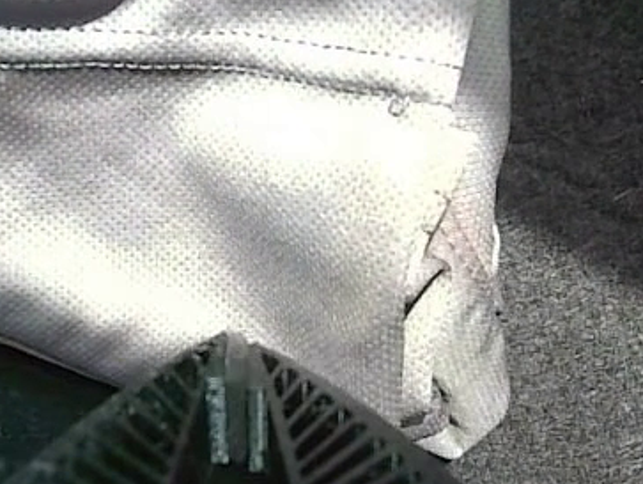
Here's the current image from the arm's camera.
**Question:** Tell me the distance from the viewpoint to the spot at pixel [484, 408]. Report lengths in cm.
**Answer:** About 17.3cm

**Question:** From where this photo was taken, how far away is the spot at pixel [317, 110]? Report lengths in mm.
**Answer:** About 150mm

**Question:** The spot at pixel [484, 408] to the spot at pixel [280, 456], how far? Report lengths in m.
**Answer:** About 0.078m

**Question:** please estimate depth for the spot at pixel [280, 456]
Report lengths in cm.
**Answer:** About 10.7cm

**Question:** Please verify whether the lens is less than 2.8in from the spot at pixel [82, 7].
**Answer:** No

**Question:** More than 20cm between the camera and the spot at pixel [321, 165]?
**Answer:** No

